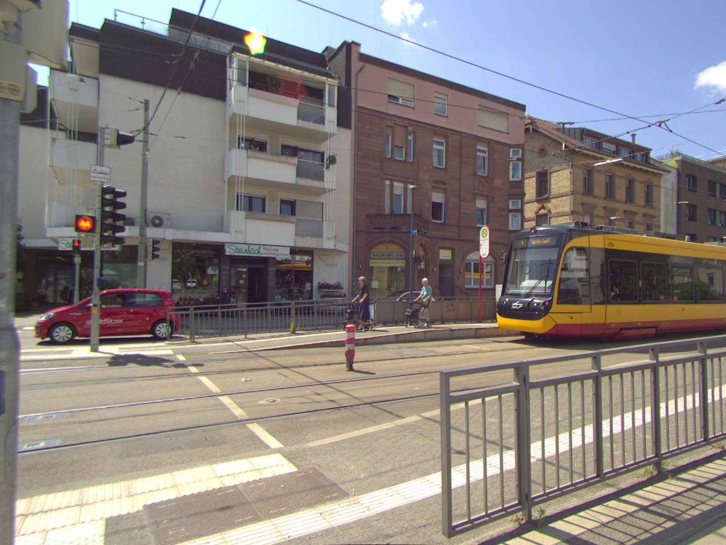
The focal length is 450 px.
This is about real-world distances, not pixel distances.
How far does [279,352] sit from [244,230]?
39.2 feet

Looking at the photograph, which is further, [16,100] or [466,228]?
[466,228]

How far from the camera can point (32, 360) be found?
857 centimetres

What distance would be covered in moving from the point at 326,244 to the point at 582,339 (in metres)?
13.4

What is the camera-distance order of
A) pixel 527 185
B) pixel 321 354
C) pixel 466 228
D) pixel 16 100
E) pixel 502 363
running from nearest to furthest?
pixel 16 100, pixel 502 363, pixel 321 354, pixel 466 228, pixel 527 185

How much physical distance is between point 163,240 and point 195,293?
2.72 m

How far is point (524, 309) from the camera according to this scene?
12372 mm

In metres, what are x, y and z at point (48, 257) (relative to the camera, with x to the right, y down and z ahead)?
(-19.23, -0.90, 28.25)

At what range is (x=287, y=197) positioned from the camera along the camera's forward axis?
2405cm

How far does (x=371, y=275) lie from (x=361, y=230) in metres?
2.59

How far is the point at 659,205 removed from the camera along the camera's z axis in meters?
42.0

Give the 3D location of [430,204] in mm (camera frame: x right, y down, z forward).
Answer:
(4770, -4584, 31373)

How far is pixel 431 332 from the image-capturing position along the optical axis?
13346 mm

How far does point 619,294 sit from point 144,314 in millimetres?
15069

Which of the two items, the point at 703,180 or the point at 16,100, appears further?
the point at 703,180

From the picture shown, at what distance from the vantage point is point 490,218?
30.9 m

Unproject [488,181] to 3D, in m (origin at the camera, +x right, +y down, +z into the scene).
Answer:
(8.72, -6.04, 30.70)

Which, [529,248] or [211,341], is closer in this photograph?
[211,341]

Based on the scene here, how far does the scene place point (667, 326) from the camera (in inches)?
580

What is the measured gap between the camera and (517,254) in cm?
1376

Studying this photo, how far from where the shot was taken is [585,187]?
126 feet

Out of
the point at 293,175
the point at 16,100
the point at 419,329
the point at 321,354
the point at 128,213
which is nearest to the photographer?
the point at 16,100

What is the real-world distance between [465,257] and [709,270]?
49.5 ft
